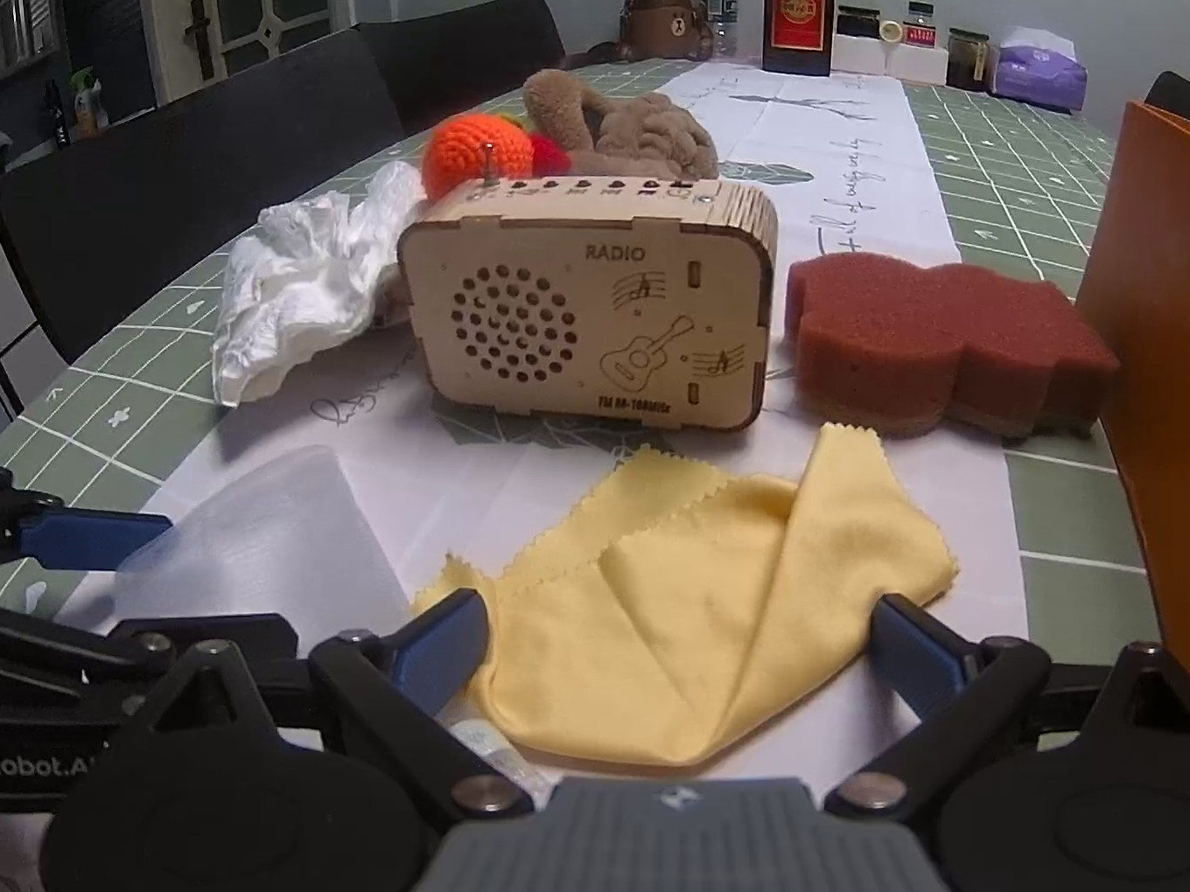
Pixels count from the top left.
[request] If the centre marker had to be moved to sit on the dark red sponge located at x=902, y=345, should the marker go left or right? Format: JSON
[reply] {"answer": "right"}
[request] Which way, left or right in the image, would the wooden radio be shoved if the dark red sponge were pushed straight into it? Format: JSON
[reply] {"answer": "left"}
